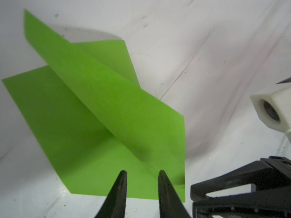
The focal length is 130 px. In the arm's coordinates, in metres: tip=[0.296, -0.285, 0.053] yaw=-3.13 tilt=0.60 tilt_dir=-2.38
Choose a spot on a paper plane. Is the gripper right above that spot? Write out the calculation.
Paper plane: pixel (88, 113)
Spot straight below the gripper: (122, 155)
Error right in the image ≈ -0.031 m
Error up in the image ≈ 0.043 m
Image right, in the arm's axes = (cos(yaw), sin(yaw)) = (cos(-3.13), sin(-3.13)) = (-1.000, -0.012)
Image up, in the arm's axes = (-sin(yaw), cos(yaw)) = (0.012, -1.000)
Move = error right × image right + error up × image up = -0.031 × (-1.000, -0.012) + 0.043 × (0.012, -1.000) = (0.032, -0.043) m
Target = tip + move = (0.296, -0.285) + (0.032, -0.043) = (0.328, -0.328) m
Distance to move = √(0.032² + (-0.043)²) = 0.054 m
Lined up (within 0.02 m)? 0.054 ≥ 0.02, so no
